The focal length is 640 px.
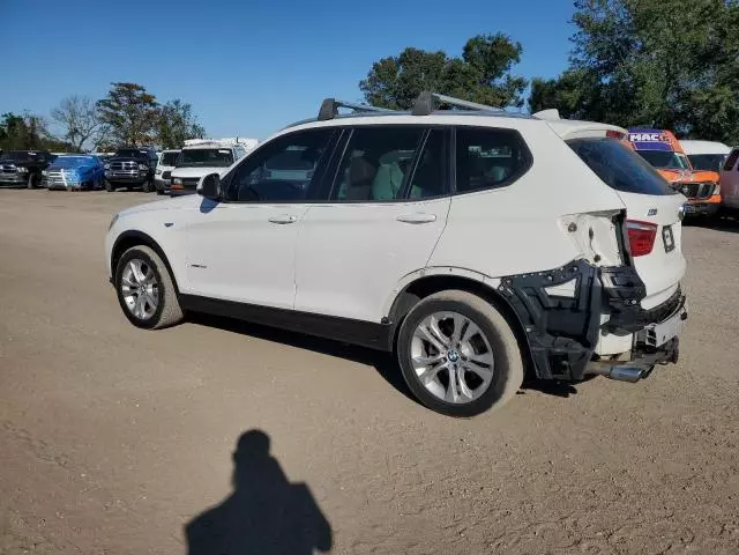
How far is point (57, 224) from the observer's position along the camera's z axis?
14602mm

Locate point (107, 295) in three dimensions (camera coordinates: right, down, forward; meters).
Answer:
(-2.93, 0.20, 7.14)

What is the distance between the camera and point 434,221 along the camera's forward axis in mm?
3920

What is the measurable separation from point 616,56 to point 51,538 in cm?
2809

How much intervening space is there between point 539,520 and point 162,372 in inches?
115

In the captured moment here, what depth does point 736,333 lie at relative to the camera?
5.68 metres

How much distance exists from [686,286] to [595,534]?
5.73 meters

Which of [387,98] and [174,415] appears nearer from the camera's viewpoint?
[174,415]

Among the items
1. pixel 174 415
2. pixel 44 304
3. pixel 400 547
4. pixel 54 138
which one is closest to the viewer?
pixel 400 547

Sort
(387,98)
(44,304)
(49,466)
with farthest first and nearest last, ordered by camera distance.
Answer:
(387,98)
(44,304)
(49,466)

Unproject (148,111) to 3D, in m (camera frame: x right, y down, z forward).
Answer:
(-21.14, -15.84, 61.00)

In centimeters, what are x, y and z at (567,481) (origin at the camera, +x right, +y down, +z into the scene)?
(101, 104, 325)

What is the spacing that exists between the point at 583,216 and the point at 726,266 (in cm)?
690

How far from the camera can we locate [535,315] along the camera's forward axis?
11.7 ft

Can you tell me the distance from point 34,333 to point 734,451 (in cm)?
541

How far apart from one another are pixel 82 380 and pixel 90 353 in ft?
2.09

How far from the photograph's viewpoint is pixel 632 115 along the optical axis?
2614cm

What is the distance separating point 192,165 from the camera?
19125mm

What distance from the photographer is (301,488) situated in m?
3.18

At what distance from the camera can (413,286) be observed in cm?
409

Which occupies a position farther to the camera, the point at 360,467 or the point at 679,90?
the point at 679,90

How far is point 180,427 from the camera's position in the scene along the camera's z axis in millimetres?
3807

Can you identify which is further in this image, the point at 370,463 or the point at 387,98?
the point at 387,98
